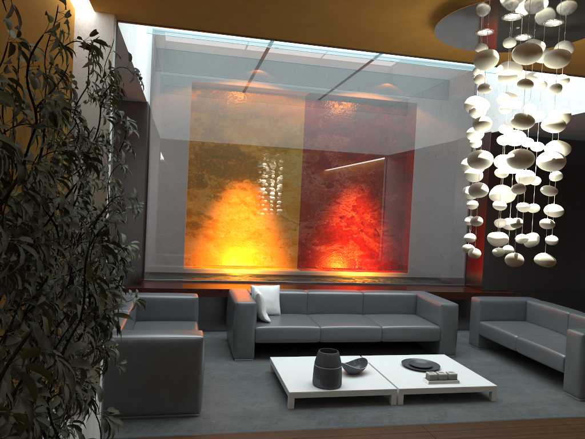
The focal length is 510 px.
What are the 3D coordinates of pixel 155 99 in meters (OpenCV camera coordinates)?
(-1.91, -1.66, 7.04)

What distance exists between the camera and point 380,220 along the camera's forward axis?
7.81 m

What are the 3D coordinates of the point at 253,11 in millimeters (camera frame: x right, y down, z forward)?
(-253, -1344, 3271)

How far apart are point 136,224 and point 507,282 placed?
5524 mm

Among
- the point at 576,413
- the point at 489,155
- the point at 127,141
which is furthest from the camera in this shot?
the point at 576,413

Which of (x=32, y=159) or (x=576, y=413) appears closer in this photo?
(x=32, y=159)

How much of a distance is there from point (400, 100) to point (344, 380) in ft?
15.3

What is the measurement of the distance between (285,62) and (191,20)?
4054 mm

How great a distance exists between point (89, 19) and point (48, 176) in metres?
2.12

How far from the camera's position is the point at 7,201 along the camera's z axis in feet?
4.79

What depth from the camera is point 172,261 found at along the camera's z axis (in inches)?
283

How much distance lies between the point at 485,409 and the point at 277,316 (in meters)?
2.58

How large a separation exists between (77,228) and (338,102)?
6.25 m

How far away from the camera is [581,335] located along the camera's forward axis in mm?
4915

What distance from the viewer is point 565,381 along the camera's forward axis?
5085mm

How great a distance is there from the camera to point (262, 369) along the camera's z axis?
540 cm

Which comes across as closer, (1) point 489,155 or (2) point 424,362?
(1) point 489,155

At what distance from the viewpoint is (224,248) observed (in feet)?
24.0

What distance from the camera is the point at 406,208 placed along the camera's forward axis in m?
7.90

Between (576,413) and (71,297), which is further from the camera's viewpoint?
(576,413)

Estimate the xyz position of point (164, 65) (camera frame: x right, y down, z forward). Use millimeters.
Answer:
(-1777, -2143, 7052)

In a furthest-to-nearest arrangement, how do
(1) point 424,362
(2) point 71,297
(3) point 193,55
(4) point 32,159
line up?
1. (3) point 193,55
2. (1) point 424,362
3. (2) point 71,297
4. (4) point 32,159

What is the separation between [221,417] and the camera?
13.6 feet
